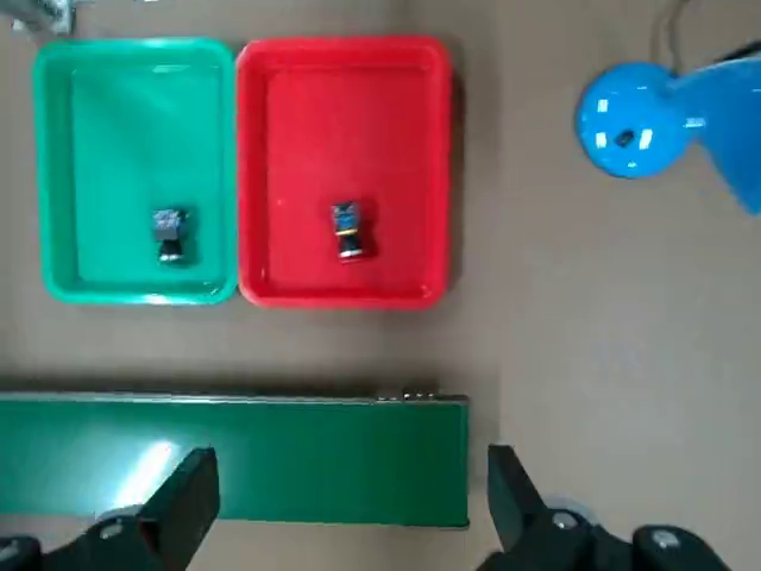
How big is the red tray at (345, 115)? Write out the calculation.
Physical span ≈ 32.6 cm
Opposite edges: (343, 38), (343, 306)
Span in the image = 306 − 38 = 268 px
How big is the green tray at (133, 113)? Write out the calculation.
Physical span ≈ 32.9 cm
Opposite edges: (133, 41), (136, 303)
Span in the image = √((136 − 133)² + (303 − 41)²) = 262 px
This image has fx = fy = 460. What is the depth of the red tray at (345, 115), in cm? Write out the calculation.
Distance = focal length × physical span / span in the image = 460 × 32.6 / 268 = 56.0 cm
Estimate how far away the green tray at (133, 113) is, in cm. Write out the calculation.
Distance = focal length × physical span / span in the image = 460 × 32.9 / 262 = 57.8 cm
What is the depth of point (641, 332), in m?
0.59
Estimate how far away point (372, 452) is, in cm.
54.9
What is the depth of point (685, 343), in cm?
59.0
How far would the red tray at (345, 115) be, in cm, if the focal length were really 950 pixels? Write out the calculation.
Distance = focal length × physical span / span in the image = 950 × 32.6 / 268 = 115.6 cm
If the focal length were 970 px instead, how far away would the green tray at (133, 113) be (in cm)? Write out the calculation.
Distance = focal length × physical span / span in the image = 970 × 32.9 / 262 = 121.8 cm
